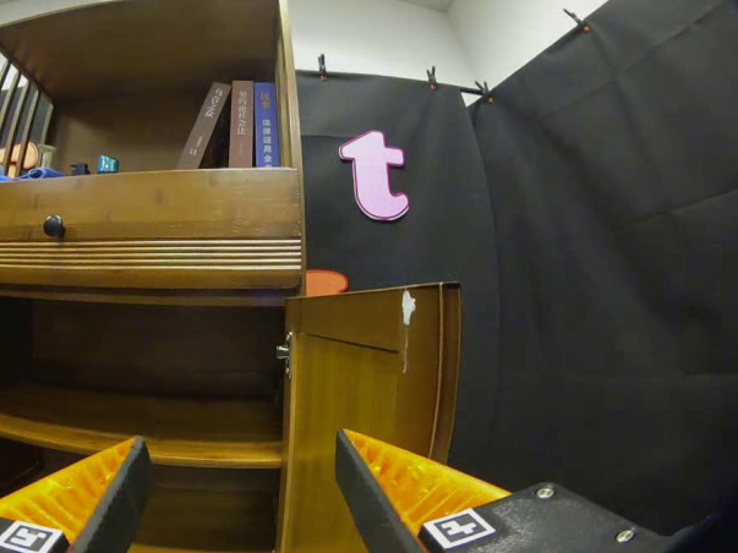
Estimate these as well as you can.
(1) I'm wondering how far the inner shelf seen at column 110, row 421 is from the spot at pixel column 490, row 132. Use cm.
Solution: Roughly 140.7 cm.
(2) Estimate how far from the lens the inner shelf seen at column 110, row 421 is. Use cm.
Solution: I'd say 47.8 cm.
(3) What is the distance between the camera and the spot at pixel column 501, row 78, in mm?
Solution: Close to 1761 mm.
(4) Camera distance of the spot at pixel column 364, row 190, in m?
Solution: It's roughly 1.071 m from the lens.
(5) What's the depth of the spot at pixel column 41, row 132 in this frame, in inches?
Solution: Depth: 25.9 in.
